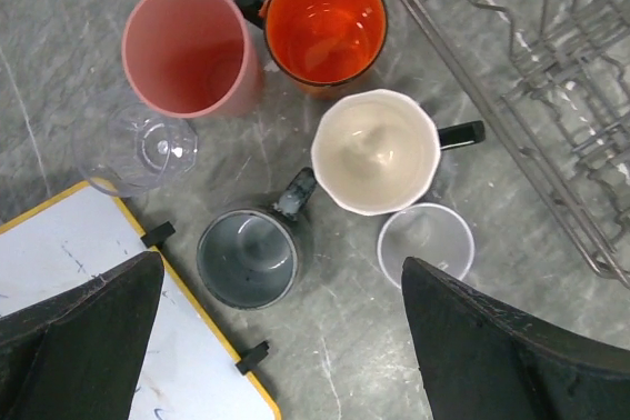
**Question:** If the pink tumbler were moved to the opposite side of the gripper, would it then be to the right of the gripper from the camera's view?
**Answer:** yes

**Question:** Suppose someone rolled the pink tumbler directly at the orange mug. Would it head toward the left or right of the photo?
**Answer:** right

